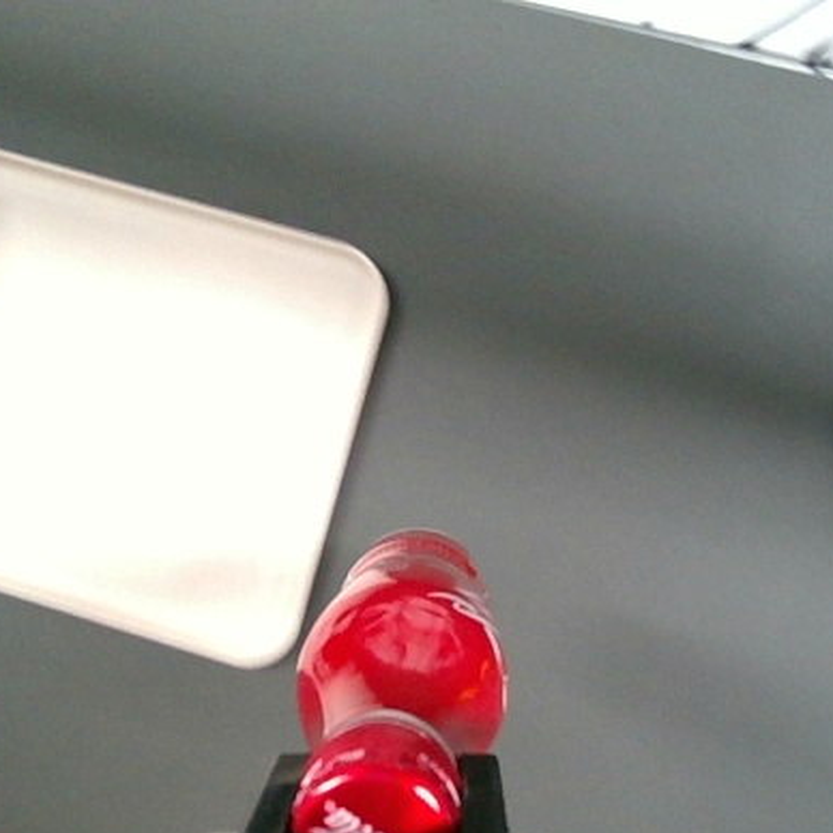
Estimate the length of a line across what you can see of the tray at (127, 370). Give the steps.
Real span ≈ 26.4 cm
Opposite edges: (10, 593), (122, 185)
Apparent span = √((122 - 10)² + (593 - 185)²) = 423 px
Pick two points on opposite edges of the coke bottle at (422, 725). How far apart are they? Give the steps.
Real span ≈ 4.5 cm
Opposite edges: (302, 721), (499, 728)
Apparent span = √((499 - 302)² + (728 - 721)²) = 197 px
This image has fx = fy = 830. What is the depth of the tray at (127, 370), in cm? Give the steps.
Distance from the camera = focal length · real span / apparent span = 830 · 26.4 / 423 = 51.8 cm
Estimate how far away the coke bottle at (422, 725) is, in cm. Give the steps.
Distance from the camera = focal length · real span / apparent span = 830 · 4.5 / 197 = 19.0 cm
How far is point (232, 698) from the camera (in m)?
0.522
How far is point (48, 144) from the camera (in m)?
0.503
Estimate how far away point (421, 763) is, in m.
0.131
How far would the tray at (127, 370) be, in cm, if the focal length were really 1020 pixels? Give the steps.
Distance from the camera = focal length · real span / apparent span = 1020 · 26.4 / 423 = 63.7 cm
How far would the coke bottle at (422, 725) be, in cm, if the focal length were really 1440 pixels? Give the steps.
Distance from the camera = focal length · real span / apparent span = 1440 · 4.5 / 197 = 32.9 cm
